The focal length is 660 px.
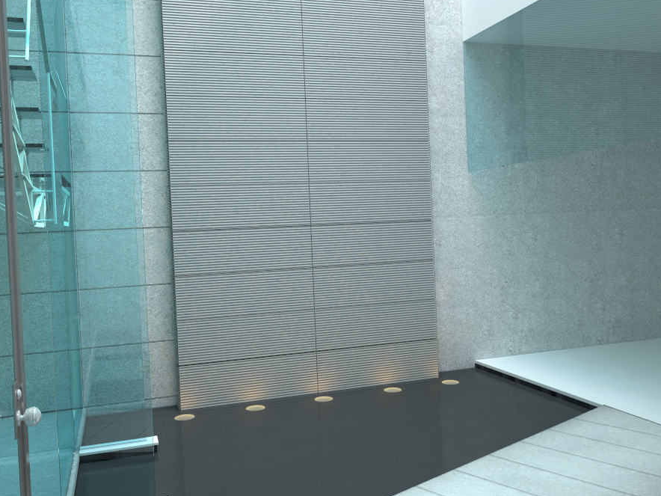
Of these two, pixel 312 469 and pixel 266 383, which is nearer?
pixel 312 469

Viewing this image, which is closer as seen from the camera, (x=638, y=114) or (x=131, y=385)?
(x=131, y=385)

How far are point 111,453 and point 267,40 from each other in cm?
307

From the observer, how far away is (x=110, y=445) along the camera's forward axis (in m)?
2.84

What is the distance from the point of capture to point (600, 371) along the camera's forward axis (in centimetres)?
494

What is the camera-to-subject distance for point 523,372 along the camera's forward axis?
5.03 m

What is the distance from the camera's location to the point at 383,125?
503cm

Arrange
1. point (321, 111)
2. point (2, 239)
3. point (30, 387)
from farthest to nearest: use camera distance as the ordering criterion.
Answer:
point (321, 111), point (30, 387), point (2, 239)

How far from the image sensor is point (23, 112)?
2159 mm

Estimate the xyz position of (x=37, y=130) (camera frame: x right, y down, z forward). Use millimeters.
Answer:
(-1119, -448, 2535)

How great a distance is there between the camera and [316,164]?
192 inches

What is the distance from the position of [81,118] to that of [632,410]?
342cm

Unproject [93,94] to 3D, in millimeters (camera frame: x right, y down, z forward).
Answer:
(-998, -645, 2789)

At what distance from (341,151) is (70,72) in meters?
2.47

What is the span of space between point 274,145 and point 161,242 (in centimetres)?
106

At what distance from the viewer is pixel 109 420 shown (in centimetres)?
284

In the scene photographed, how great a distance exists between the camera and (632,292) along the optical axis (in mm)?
6031

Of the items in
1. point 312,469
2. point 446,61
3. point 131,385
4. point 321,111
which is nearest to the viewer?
point 131,385

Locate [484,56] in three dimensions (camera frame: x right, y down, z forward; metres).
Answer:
(1.20, -1.50, 5.15)

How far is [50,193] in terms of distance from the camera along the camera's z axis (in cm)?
275

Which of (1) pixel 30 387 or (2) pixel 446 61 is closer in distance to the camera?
(1) pixel 30 387

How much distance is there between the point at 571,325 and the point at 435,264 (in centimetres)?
145

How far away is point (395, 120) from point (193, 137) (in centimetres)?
154
